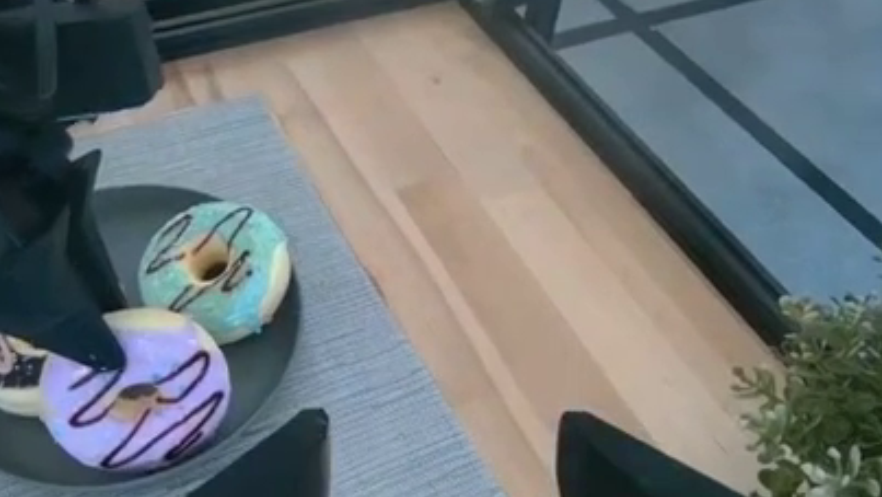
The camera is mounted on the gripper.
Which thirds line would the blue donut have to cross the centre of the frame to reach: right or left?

right

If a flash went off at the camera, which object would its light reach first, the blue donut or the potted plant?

the potted plant

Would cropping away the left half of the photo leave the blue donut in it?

no

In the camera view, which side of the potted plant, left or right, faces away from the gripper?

right

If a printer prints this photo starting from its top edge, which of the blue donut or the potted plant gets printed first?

the blue donut

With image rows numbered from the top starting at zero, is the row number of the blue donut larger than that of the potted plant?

no

